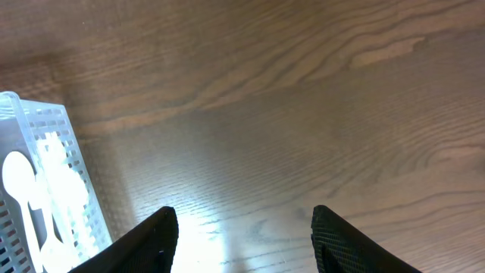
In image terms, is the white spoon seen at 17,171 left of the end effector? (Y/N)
Y
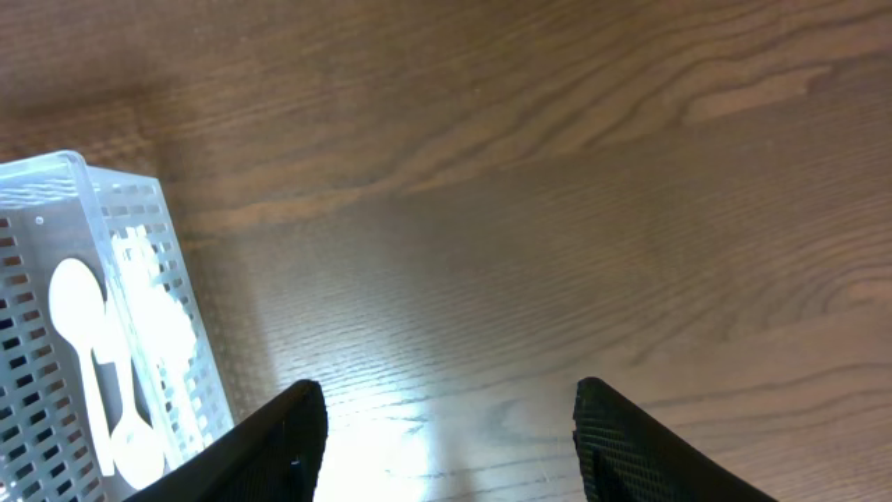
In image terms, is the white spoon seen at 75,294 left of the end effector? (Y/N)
Y
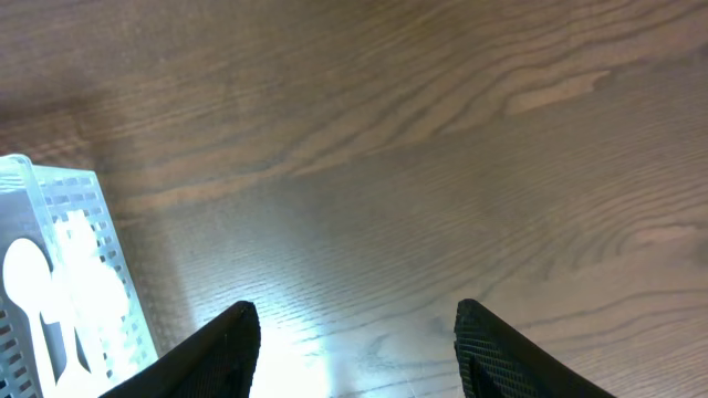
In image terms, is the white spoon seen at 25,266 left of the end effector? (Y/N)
Y
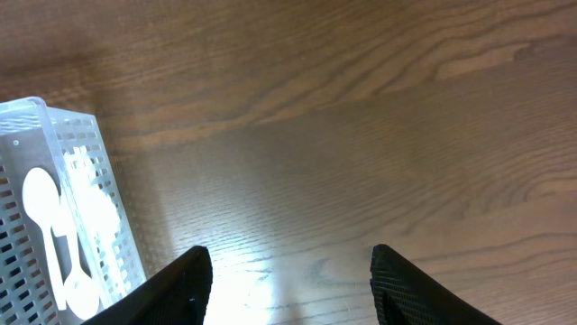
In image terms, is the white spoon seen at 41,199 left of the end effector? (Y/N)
Y
